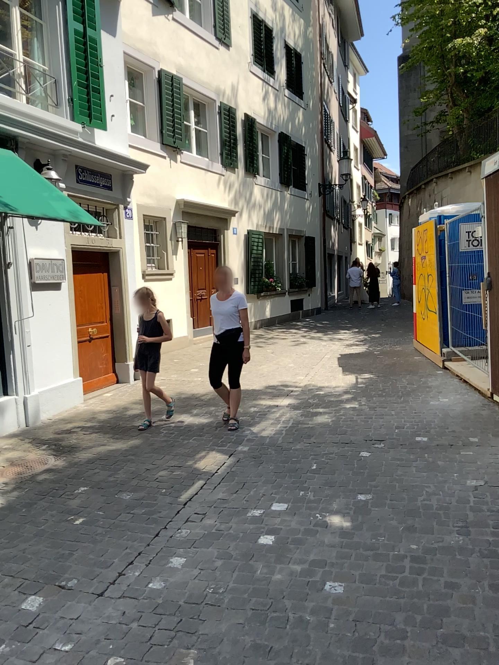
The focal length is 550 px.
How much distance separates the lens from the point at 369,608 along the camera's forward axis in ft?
8.27

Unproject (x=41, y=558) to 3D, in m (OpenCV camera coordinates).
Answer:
(-1.18, 1.29, 3.13)

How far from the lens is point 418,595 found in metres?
2.58

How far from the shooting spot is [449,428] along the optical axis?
4984mm

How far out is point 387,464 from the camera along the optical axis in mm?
4258

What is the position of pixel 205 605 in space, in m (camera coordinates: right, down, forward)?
(-0.22, 1.31, 2.64)

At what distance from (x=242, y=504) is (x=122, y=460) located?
4.56 feet

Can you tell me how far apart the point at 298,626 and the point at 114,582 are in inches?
40.4

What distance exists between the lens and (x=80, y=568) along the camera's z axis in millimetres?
3020

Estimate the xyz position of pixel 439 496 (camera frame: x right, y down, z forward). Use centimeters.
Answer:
(123, 108, 362)

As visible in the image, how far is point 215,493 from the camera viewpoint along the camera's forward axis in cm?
395

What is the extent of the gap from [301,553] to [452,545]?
81 cm

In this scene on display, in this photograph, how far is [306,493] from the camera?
12.6ft

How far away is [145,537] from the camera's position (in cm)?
335

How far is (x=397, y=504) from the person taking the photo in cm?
356
